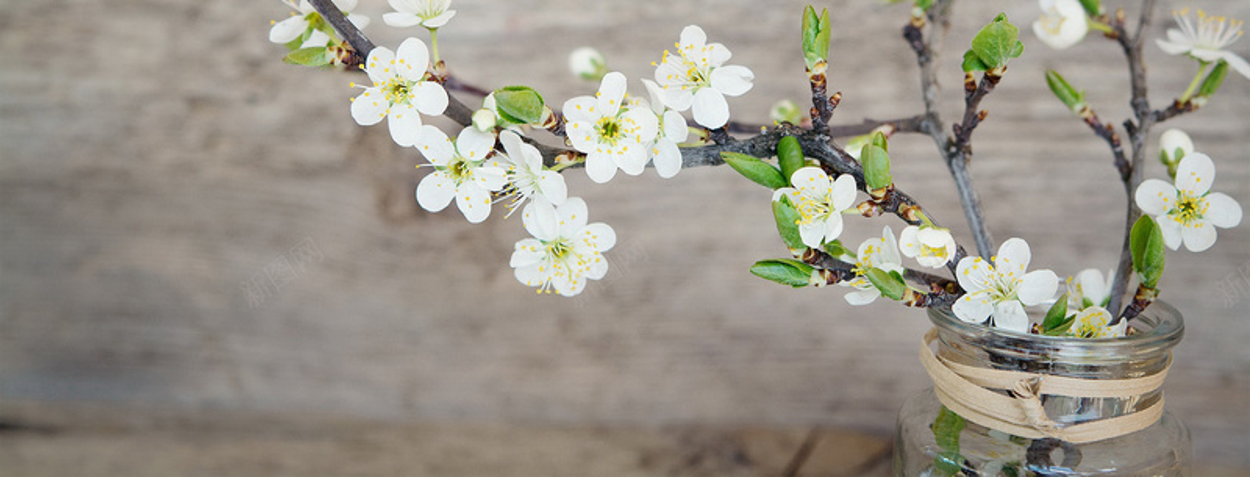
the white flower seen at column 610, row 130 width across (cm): 2.4
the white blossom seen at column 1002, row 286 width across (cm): 2.7
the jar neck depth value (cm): 32.3
